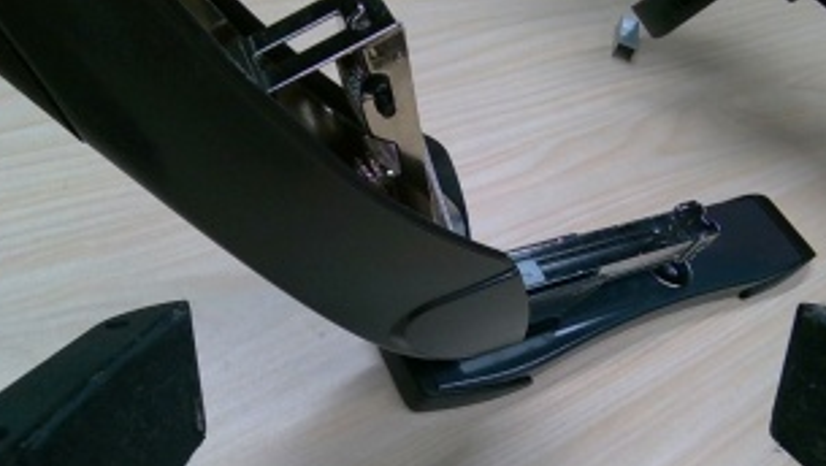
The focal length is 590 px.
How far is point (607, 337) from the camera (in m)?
0.253
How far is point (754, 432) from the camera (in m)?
0.250
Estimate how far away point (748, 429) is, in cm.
25.0
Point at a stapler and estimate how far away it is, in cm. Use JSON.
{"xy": [277, 147], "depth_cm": 8.4}
